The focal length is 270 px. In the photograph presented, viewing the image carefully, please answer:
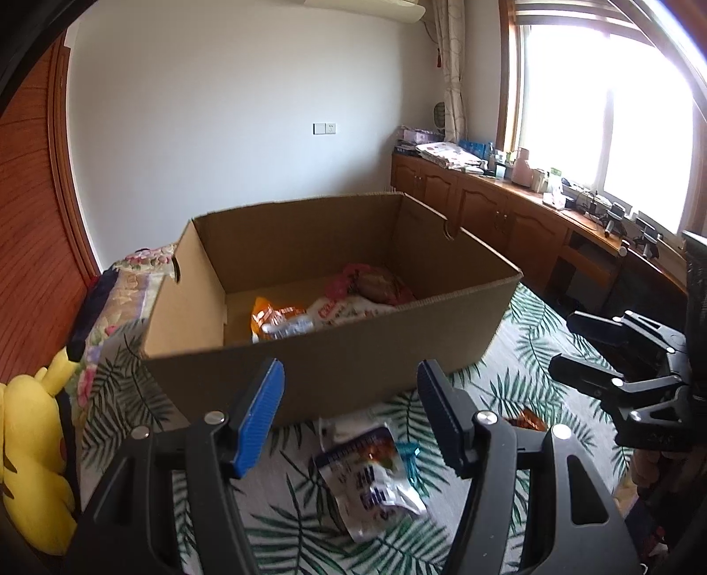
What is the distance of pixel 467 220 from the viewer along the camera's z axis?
1.522 metres

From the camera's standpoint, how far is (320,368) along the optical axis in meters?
0.176

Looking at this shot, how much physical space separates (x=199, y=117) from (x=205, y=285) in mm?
1712

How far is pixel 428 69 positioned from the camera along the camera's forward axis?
163.5cm

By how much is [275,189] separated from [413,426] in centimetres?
192.8

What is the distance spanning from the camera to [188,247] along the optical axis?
0.847 feet

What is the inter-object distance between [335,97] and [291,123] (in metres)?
0.371

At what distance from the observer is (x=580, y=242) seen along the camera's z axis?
36.23 inches

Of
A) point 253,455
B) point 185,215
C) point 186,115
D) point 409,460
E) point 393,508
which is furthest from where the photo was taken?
point 185,215

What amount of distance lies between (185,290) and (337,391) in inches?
6.62

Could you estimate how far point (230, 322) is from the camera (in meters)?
0.322

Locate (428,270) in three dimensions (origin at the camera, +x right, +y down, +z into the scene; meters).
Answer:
(0.100, -0.030, 0.342)

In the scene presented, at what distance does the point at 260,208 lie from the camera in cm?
32.0

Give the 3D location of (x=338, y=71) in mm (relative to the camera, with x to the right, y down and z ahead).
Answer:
(-95, -1570, 1457)

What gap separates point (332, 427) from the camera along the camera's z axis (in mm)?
211

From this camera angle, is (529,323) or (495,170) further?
(495,170)

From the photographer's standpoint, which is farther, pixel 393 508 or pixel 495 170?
pixel 495 170

